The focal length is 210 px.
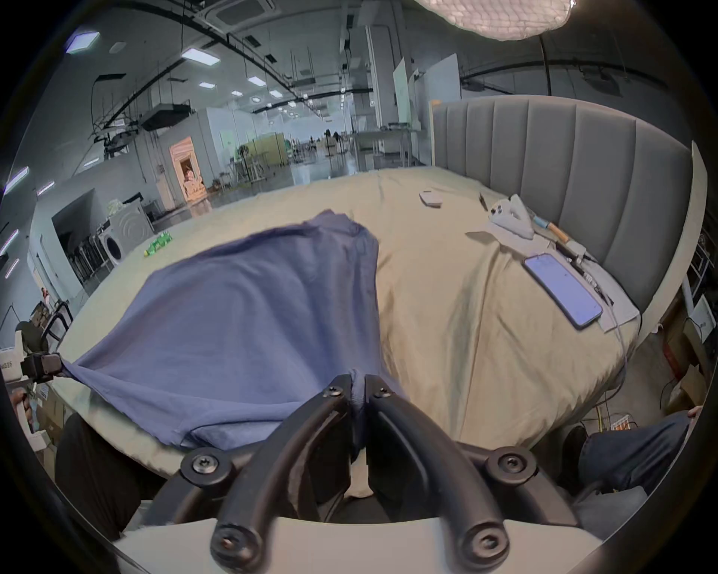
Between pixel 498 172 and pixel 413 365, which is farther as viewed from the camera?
pixel 498 172

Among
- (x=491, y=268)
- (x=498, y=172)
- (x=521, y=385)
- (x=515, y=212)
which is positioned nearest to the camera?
(x=521, y=385)

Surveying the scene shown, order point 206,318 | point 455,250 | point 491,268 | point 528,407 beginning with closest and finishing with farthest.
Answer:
point 528,407, point 206,318, point 491,268, point 455,250

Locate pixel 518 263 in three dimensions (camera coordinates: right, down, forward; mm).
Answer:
(289, -42, 315)

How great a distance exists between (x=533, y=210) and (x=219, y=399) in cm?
78.7

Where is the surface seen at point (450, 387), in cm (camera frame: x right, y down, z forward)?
(9.0, 10.0, 18.4)

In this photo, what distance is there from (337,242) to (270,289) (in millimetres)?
141

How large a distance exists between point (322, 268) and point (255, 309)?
112mm

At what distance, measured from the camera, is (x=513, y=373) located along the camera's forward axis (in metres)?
0.180

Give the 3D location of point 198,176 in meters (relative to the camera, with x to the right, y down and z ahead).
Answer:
(-5.353, -3.672, 5.084)

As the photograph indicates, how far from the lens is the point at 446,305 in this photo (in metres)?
0.266

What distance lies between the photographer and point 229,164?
517.6 cm

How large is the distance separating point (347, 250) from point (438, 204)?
1.139ft

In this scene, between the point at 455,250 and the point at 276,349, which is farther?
the point at 455,250

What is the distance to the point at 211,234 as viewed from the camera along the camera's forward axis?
0.630 metres

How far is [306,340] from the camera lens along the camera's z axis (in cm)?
22.1

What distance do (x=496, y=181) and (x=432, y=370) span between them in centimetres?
70.9

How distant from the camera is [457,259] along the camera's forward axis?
340 mm

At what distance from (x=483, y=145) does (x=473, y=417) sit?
830 millimetres

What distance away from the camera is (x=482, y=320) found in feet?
0.785

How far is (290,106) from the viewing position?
486.2 cm

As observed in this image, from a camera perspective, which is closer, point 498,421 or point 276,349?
point 498,421

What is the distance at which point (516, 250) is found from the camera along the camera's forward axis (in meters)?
0.334
